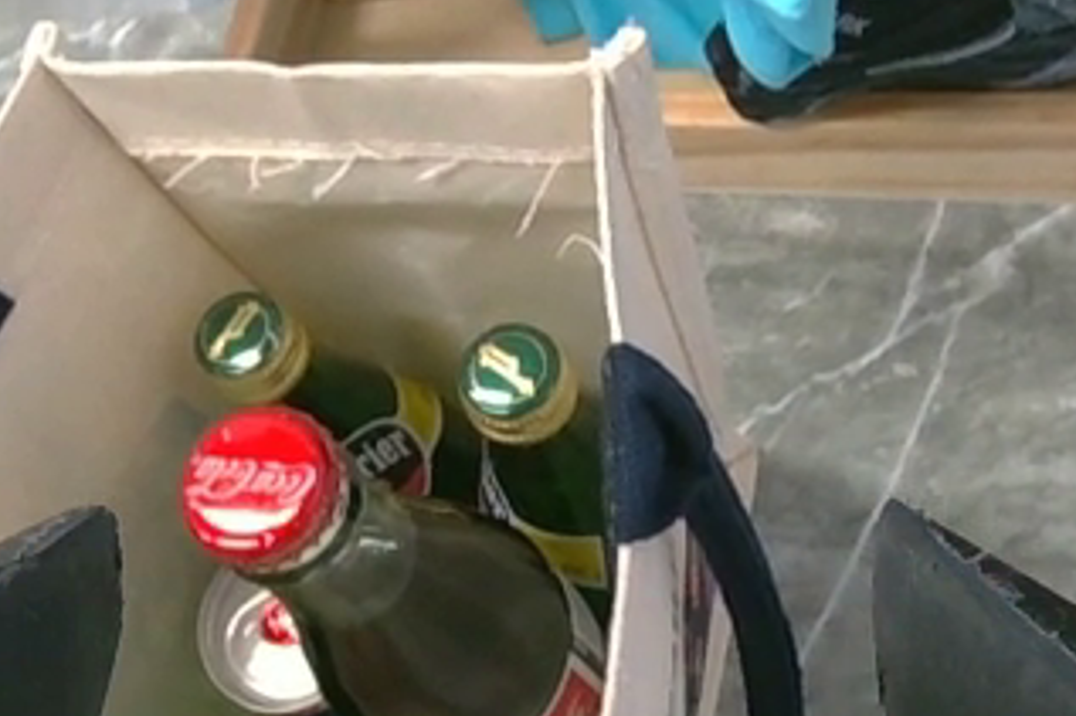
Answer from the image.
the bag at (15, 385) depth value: 0.315 metres
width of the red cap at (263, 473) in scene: 0.026 metres
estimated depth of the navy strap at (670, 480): 0.233 metres
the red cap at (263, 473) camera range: 0.217 metres
